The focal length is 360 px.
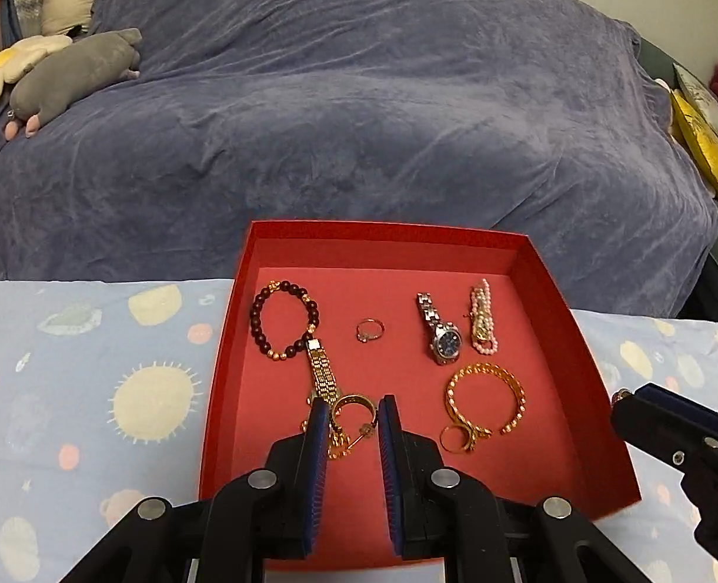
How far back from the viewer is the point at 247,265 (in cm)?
26.3

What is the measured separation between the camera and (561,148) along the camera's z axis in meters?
0.68

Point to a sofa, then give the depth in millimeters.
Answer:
(355,130), 614 millimeters

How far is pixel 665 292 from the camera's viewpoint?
759 millimetres

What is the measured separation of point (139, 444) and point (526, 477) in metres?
0.25

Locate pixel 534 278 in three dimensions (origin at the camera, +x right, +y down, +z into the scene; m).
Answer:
(0.149, -0.013, 0.287)

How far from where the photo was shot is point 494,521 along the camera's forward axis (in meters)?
0.06

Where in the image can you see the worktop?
[60,395]

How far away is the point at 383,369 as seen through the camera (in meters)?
0.25

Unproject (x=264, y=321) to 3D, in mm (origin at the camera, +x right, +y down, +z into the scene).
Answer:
(-71, 22, 267)

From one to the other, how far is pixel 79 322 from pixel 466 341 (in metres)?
0.32

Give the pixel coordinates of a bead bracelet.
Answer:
(285, 321)

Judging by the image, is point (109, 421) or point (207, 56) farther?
point (207, 56)

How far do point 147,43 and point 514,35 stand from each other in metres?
1.15

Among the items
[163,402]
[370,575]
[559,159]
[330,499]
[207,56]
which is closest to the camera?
[370,575]

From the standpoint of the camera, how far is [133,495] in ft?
0.53

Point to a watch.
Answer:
(438, 329)

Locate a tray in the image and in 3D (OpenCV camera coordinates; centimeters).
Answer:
(577,336), at (15.7, 2.9, 22.6)

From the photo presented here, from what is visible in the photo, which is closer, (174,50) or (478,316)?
(478,316)

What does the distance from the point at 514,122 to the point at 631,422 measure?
0.77 meters

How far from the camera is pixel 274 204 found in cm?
66.3

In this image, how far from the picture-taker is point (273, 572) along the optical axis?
14.8 centimetres
